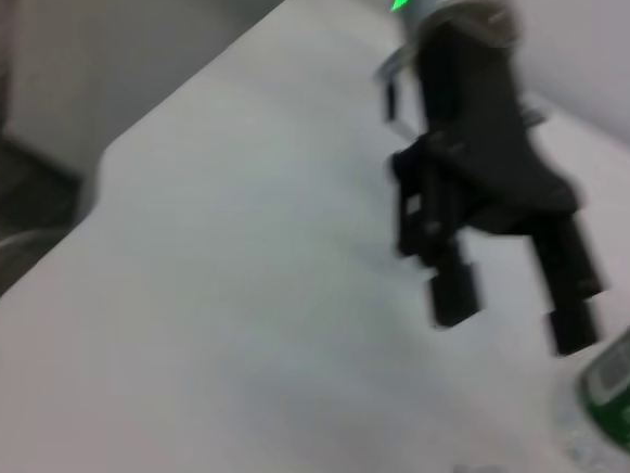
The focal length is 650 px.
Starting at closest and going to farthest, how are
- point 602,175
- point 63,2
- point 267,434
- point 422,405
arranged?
point 267,434
point 422,405
point 602,175
point 63,2

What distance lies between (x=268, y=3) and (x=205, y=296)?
51.8 centimetres

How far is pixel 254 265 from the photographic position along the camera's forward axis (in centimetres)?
38.1

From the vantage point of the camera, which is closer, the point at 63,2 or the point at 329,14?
the point at 329,14

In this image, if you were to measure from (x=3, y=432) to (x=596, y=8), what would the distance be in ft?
2.107

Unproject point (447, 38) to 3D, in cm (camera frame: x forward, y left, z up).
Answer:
(30.1, -6.0, 9.0)

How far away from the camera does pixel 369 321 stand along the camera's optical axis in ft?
1.260

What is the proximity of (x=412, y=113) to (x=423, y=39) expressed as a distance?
0.272 metres

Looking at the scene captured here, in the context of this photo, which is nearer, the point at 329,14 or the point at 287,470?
the point at 287,470

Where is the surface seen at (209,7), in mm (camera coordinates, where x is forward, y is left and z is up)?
(804, 127, 278)

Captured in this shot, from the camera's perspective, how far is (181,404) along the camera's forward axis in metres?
0.304

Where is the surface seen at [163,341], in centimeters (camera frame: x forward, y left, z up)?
(32.3, 7.4, -5.1)

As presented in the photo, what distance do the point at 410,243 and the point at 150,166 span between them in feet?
0.692

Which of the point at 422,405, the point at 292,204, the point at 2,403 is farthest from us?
the point at 292,204

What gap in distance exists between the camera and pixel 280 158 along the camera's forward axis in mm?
461

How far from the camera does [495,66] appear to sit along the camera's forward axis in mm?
299

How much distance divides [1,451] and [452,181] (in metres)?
0.206

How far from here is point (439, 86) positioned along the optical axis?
29.1cm

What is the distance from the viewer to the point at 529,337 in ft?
1.407

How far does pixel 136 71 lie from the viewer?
3.101 ft

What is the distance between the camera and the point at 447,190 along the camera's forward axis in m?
0.254

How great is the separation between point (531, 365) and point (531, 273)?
90 millimetres

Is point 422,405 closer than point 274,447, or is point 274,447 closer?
point 274,447
